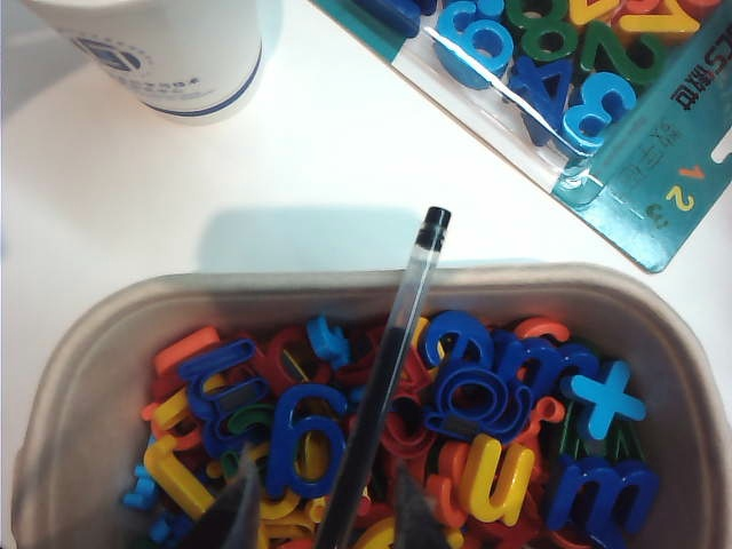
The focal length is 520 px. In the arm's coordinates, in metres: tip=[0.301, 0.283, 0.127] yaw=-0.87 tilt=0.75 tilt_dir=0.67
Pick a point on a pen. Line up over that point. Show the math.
Pen: pixel (383, 383)
Where the gripper would land: (338, 439)
Offset right in the picture ≈ 0.012 m
Offset up in the picture ≈ 0.017 m
Picture right, in the arm's axes = (cos(yaw), sin(yaw)) = (cos(-0.87), sin(-0.87)) = (0.645, -0.764)
Picture up, in the arm's axes = (-sin(yaw), cos(yaw)) = (0.764, 0.645)
Move = offset right * picture right + offset up * picture up = 0.012 * (0.645, -0.764) + 0.017 * (0.764, 0.645) = (0.021, 0.002) m
New position = tip + move = (0.301, 0.283) + (0.021, 0.002) = (0.322, 0.285) m
Length of the move = sqrt(0.021^2 + 0.002^2) = 0.021 m
Lined up already (within 0.02 m)? 0.021 >= 0.02, so no
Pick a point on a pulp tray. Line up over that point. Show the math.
Pulp tray: pixel (93, 344)
Where the gripper would land: (338, 439)
Offset right in the picture ≈ -0.068 m
Offset up in the picture ≈ 0.026 m
Picture right, in the arm's axes = (cos(yaw), sin(yaw)) = (cos(-0.87), sin(-0.87)) = (0.645, -0.764)
Picture up, in the arm's axes = (-sin(yaw), cos(yaw)) = (0.764, 0.645)
Move = offset right * picture right + offset up * picture up = -0.068 * (0.645, -0.764) + 0.026 * (0.764, 0.645) = (-0.024, 0.069) m
New position = tip + move = (0.301, 0.283) + (-0.024, 0.069) = (0.277, 0.352) m
Length of the move = sqrt((-0.024)^2 + 0.069^2) = 0.073 m
Lined up already (within 0.02 m)? 0.073 >= 0.02, so no
